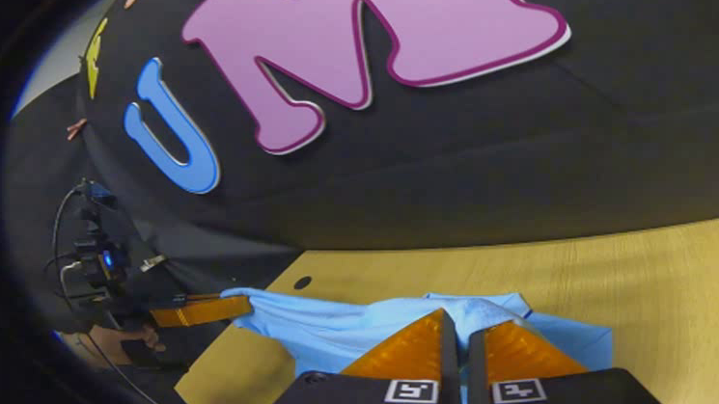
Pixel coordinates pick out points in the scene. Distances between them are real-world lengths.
Distance, the spot at (633, 202) to the spot at (218, 185)? Tell me briefly. About 677 mm, straight-line.
farther from camera: the spot at (309, 278) or the spot at (633, 202)? Tell me briefly. The spot at (309, 278) is deeper.
Distance of the spot at (371, 228) from the lens? Tell me briefly. 532 mm.
